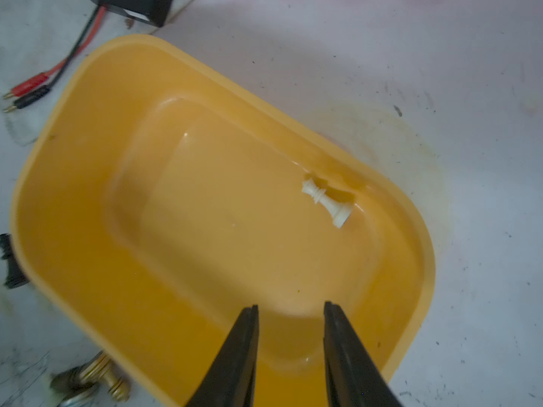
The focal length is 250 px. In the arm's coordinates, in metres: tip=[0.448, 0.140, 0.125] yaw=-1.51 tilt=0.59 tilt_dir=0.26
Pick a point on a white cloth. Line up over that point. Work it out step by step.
White cloth: at (16, 45)
Where the gripper would land: (305, 263)
Gap right in the picture ≈ -0.273 m
Gap up in the picture ≈ 0.178 m
Picture right, in the arm's axes = (cos(yaw), sin(yaw)) = (cos(-1.51), sin(-1.51)) = (0.061, -0.998)
Picture up, in the arm's axes = (-sin(yaw), cos(yaw)) = (0.998, 0.061)
Move = gap right · picture right + gap up · picture up = -0.273 · (0.061, -0.998) + 0.178 · (0.998, 0.061) = (0.161, 0.283) m
Target = tip + move = (0.448, 0.140) + (0.161, 0.283) = (0.609, 0.423) m
Distance to move = √(0.161² + 0.283²) = 0.326 m
Lined up to begin with (within 0.02 m)? 0.326 ≥ 0.02, so no
